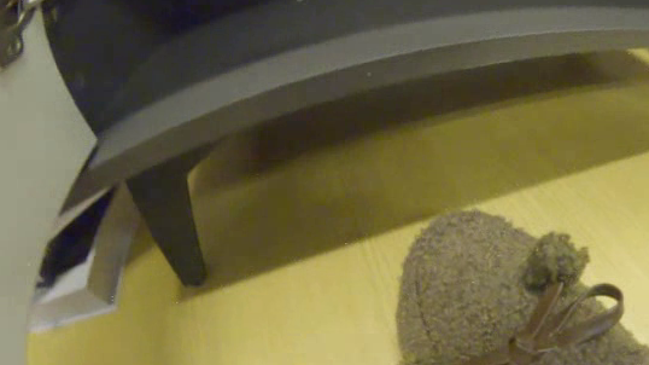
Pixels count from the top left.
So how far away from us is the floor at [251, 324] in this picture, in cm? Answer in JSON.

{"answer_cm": 19.3}

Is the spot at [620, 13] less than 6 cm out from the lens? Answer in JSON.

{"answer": false}

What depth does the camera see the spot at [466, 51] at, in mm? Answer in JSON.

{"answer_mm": 143}

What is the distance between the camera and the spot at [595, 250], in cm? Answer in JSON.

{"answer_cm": 15.7}

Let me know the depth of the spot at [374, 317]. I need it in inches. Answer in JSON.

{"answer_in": 6.9}

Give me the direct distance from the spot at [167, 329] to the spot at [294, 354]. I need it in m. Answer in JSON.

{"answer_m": 0.093}

